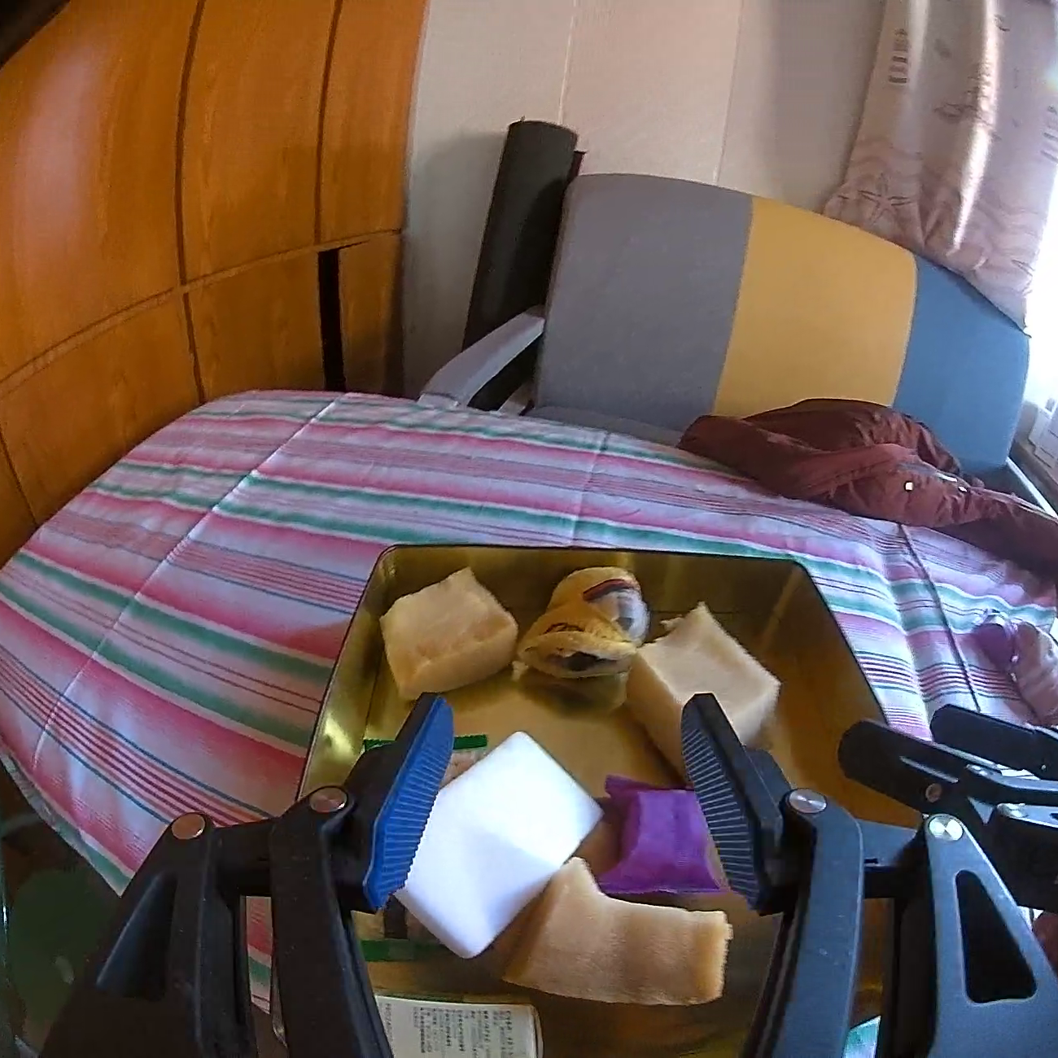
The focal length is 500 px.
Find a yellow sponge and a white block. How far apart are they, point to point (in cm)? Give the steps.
Yellow sponge: pixel (448, 633), depth ≈ 26.6 cm
White block: pixel (511, 820), depth ≈ 18.4 cm
Offset across the image ≈ 7.9 cm
Depth offset = 26.6 - 18.4 = 8.2 cm
Total distance = √(offset across the image² + depth offset²) = √(7.9² + 8.2²) = 11.4 cm
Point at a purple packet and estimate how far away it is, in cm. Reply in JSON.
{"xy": [660, 824], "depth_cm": 19.6}
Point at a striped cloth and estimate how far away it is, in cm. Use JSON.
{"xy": [154, 648], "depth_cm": 25.6}
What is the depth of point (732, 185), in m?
0.884
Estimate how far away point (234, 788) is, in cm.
20.5
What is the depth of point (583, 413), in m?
1.010
